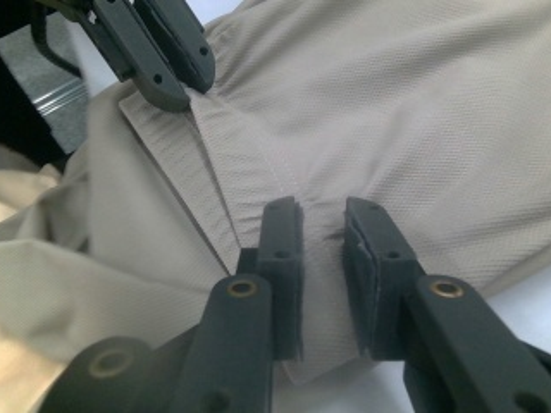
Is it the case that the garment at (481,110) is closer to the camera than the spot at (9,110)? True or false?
true
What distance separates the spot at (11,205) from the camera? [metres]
0.259 m
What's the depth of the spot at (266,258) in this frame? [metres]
0.073 m
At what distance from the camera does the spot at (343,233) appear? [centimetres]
10.3 cm
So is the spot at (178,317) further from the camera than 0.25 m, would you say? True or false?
false
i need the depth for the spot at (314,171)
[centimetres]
12.0 cm
